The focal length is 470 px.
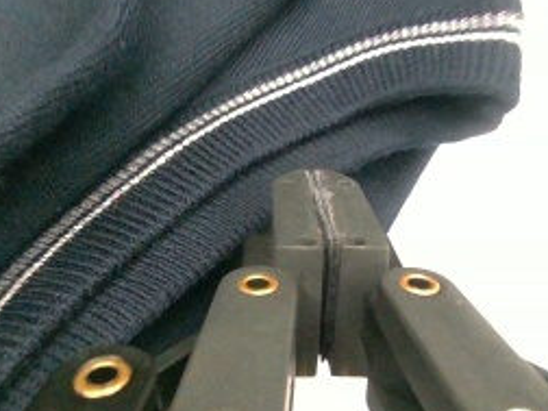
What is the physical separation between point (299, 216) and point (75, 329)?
0.170 feet

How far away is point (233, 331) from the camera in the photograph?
0.063 meters

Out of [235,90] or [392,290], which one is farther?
[235,90]

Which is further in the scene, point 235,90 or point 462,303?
point 235,90

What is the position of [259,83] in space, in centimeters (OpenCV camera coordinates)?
(-0.4, -3.1, 12.1)

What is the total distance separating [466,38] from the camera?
124mm

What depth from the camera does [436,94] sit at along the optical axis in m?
0.131

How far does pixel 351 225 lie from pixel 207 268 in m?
0.040

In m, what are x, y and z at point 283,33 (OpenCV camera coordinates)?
(0.003, -0.049, 0.134)

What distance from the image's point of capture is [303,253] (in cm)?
8.1

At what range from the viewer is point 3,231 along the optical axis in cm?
10.4

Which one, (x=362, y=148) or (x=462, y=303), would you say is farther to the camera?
(x=362, y=148)

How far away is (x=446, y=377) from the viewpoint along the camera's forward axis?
2.19 inches

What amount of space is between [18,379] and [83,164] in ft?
0.166

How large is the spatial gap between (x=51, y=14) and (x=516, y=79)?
0.131m

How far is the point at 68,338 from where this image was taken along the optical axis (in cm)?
9.6

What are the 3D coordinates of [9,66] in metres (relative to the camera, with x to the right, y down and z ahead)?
(-0.068, -0.036, 0.120)

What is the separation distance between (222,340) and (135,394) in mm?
12

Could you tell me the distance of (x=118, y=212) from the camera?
108 mm

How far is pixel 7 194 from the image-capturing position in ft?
0.347
